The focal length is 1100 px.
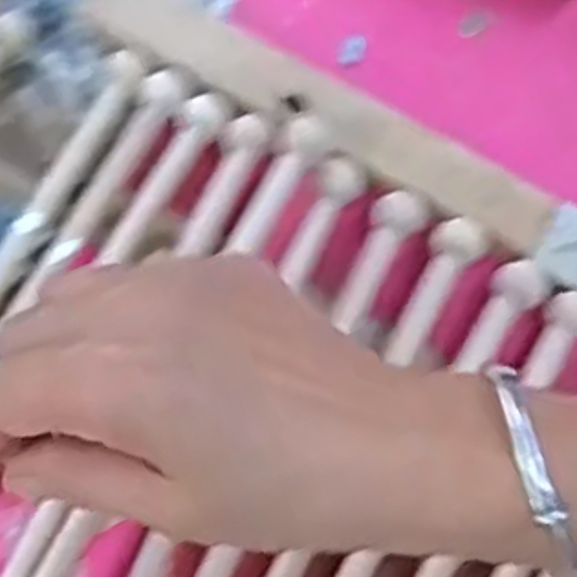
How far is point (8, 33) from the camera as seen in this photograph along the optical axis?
0.475 metres

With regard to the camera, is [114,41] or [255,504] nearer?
[255,504]

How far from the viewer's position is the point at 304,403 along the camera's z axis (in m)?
0.289

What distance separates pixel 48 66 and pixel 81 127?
41 mm

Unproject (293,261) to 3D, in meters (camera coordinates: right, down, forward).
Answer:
(0.002, -0.010, 0.444)

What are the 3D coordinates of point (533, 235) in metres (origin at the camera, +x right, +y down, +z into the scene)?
(0.097, -0.020, 0.446)

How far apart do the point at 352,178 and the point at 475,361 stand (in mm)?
87

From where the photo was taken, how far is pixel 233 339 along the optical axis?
11.58 inches

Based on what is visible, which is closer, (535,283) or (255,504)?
(255,504)

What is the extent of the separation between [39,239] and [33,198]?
0.019m

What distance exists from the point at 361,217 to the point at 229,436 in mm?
186

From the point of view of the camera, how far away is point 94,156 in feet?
1.495

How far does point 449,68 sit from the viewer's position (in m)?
0.492

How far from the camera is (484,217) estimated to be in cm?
44.9

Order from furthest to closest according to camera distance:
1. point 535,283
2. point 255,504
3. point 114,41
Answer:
point 114,41, point 535,283, point 255,504

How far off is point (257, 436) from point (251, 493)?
1.5 centimetres

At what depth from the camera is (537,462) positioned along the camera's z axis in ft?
0.924

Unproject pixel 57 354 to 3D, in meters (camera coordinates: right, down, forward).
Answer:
(-0.061, 0.018, 0.289)

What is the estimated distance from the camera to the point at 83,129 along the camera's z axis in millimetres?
459

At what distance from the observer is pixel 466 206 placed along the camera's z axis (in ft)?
1.475

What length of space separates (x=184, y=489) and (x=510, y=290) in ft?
0.626

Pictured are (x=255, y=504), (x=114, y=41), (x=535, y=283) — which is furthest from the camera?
(x=114, y=41)
